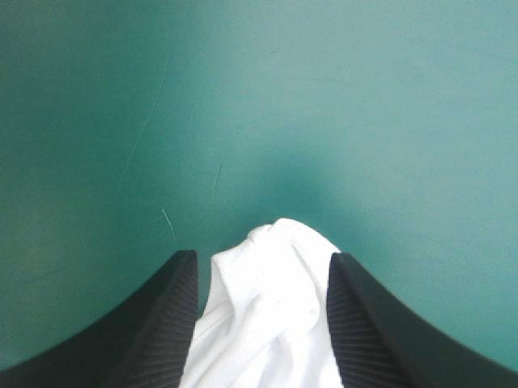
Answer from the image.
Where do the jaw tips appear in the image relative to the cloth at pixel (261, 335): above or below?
Above.

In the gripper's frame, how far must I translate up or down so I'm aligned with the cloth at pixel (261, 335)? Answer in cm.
down 5.4

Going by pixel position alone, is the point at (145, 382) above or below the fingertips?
Below.

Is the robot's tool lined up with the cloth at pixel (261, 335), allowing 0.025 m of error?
No.

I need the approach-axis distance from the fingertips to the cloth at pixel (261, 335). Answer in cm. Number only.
3.5

